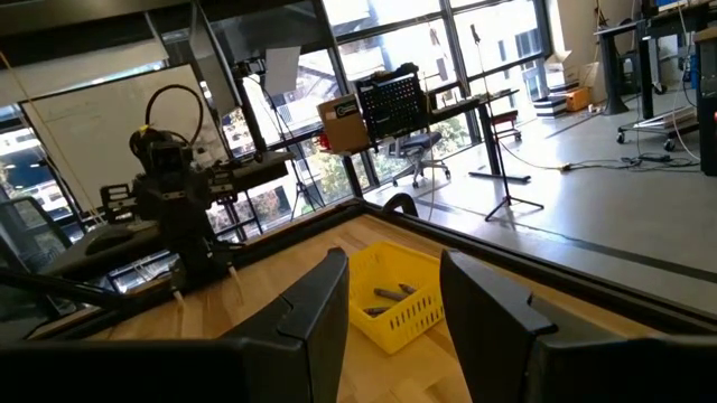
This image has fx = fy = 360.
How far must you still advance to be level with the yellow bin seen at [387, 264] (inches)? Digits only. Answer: 13.7
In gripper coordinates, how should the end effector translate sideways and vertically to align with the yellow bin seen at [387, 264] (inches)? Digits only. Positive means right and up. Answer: 0.7, -8.0
